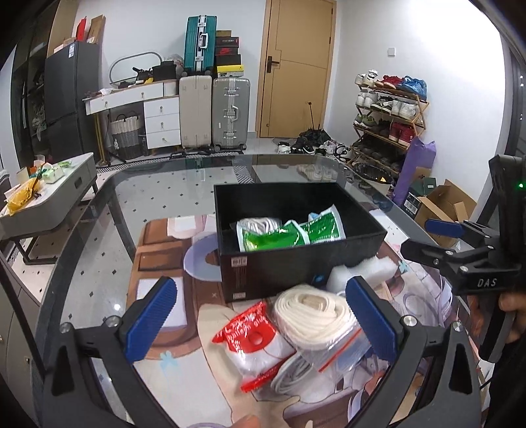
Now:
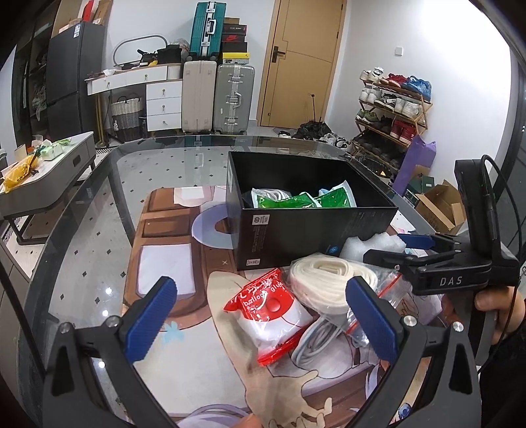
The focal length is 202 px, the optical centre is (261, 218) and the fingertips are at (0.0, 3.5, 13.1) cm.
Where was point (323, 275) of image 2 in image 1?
[304, 310]
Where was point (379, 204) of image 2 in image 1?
[365, 231]
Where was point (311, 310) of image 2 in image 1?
[291, 344]
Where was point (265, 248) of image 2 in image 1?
[249, 283]
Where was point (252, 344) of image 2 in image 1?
[238, 372]
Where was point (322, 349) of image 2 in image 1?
[302, 378]
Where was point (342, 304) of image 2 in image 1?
[318, 341]
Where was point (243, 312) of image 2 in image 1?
[228, 345]
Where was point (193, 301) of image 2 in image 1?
[185, 332]
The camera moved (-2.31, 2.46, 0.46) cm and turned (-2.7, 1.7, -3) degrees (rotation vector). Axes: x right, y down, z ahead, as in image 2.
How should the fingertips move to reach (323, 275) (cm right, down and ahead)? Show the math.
Match in image 1: (304, 310)
Lens distortion: small
With the camera's turn undone = (304, 310) rotated by (2.7, -1.7, 3) degrees = (292, 300)
Parallax in x = 292 - 323 = -31 px
Pixels from centre = 292 - 261 = 31 px
Depth = (focal length * move right - pixels from centre * move ahead) / parallax = (202 * (-2.31) - 31 * 0.46) / (-31) = (-466.62 - 14.26) / (-31) = -480.88 / (-31) = 15.5 cm
Right of the camera: about 5.1 cm
Down from the camera: about 4.6 cm
Offset = (right, down, depth) - fingertips = (5.1, 4.6, 15.5) - (0.0, 3.5, 13.1) = (5.1, 1.1, 2.4) cm
Between the fingers? no
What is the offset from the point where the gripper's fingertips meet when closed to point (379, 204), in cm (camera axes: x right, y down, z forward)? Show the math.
Match in image 1: (365, 231)
Lens distortion: too large to triangulate
Depth: about 21.8 cm
Right of the camera: about 14.5 cm
Down from the camera: about -1.7 cm
Offset = (right, down, depth) - fingertips = (14.5, -1.7, 21.8) - (0.0, 3.5, 13.1) = (14.5, -5.2, 8.7) cm
Between the fingers? no
